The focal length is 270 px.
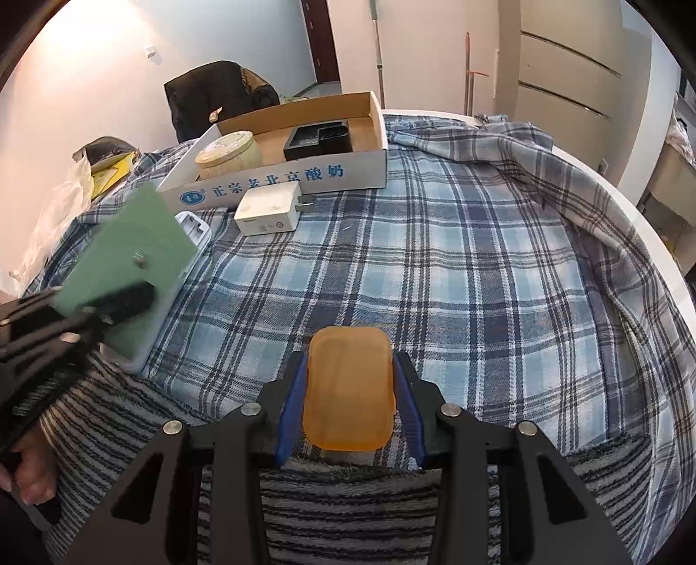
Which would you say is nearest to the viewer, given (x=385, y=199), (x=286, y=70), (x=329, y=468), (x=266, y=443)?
(x=266, y=443)

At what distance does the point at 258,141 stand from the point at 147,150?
5.806ft

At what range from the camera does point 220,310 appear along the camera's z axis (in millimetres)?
169

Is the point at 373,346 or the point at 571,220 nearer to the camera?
the point at 373,346

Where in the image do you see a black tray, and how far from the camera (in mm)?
[320, 139], 212 mm

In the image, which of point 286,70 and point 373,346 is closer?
point 373,346

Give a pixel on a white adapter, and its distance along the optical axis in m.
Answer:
(270, 209), 0.192 m

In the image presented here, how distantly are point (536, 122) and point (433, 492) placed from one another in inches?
52.36

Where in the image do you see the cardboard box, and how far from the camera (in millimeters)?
(348, 172), 208 millimeters

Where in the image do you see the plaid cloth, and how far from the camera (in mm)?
[479,261], 166 mm

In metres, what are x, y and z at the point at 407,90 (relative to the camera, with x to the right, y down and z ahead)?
(0.352, -1.161, 1.209)

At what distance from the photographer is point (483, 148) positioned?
21.0cm

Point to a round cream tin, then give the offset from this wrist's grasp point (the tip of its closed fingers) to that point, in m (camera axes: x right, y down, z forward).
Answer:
(229,154), offset (-0.116, -0.168, 0.089)

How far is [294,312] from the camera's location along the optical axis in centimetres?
16.1

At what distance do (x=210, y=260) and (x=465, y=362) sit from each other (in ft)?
0.65

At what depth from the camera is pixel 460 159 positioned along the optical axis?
0.786 ft

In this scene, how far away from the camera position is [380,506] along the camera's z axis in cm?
7.9

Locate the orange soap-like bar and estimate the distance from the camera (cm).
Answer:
[348, 387], 11.3 cm

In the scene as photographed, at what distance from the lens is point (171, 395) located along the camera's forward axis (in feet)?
0.43

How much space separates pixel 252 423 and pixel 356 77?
5.724 ft

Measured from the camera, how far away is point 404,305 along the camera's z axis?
6.11 inches

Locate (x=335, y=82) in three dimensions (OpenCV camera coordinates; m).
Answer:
(-0.181, -3.250, 3.253)

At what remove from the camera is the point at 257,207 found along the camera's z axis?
196mm
